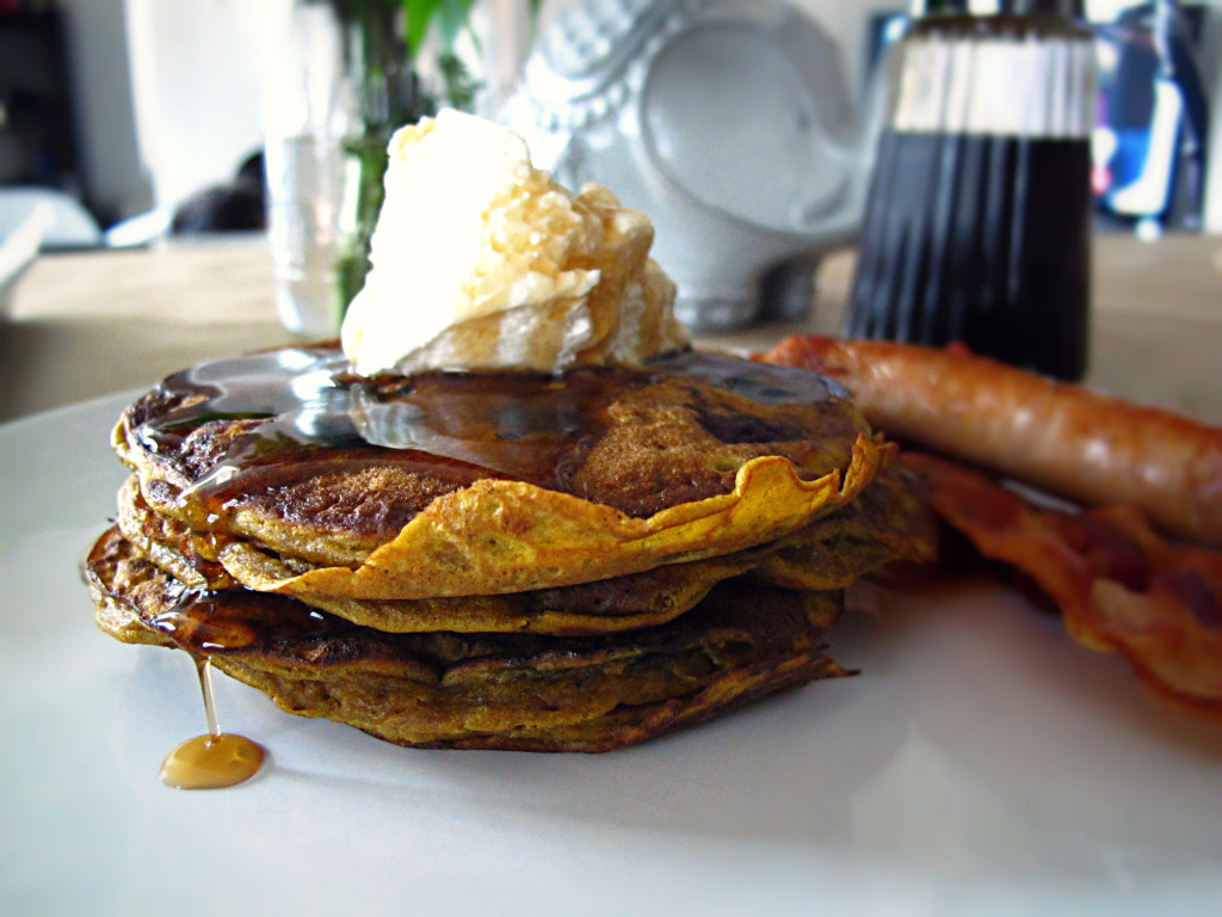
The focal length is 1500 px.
Question: How long would a straight line from the syrup drip @ column 210, row 750 to the whipped cream dollop @ column 501, row 264 be?
Answer: Estimated: 8.3 centimetres.

Question: Camera-to-whipped cream dollop range?
Answer: The whipped cream dollop sits about 22.8 centimetres away.

Question: Distance of the surface at column 129, row 732 from the lens?
Answer: Looks like 20.8 centimetres.

